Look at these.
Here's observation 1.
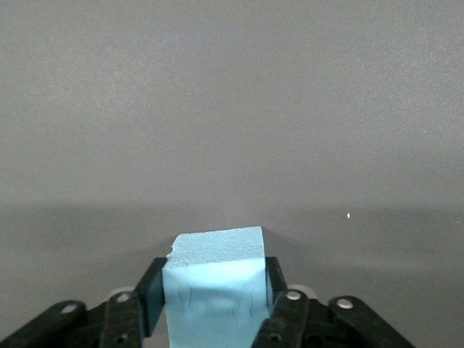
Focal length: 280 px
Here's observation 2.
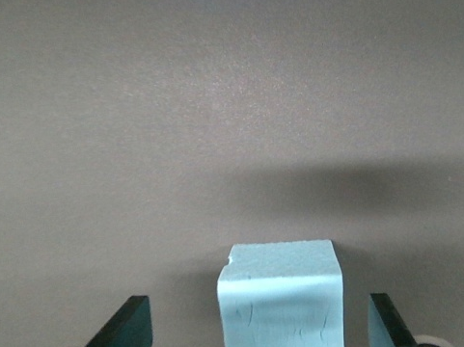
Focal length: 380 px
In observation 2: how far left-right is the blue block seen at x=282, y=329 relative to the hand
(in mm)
Right 9 mm.
